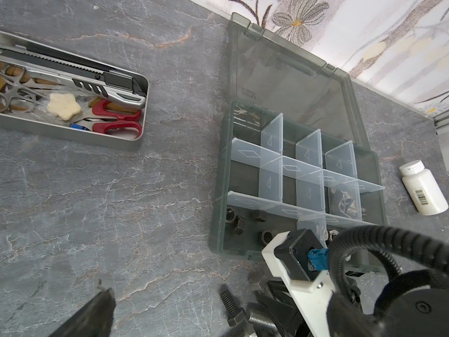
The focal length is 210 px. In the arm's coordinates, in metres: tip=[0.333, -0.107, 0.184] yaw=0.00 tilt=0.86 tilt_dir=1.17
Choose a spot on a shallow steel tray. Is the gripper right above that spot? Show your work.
Shallow steel tray: at (39, 131)
Spot straight below the gripper: (156, 271)
Error right in the image ≈ -0.132 m
Error up in the image ≈ 0.133 m
Image right, in the arm's axes = (cos(yaw), sin(yaw)) = (cos(0.00), sin(0.00)) = (1.000, 0.000)
Image up, in the arm's axes = (-sin(yaw), cos(yaw)) = (0.000, 1.000)
Move = error right × image right + error up × image up = -0.132 × (1.000, 0.000) + 0.133 × (0.000, 1.000) = (-0.132, 0.133) m
Target = tip + move = (0.333, -0.107) + (-0.132, 0.133) = (0.201, 0.026) m
Distance to move = √((-0.132)² + 0.133²) = 0.187 m
Lined up (within 0.02 m)? 0.187 ≥ 0.02, so no
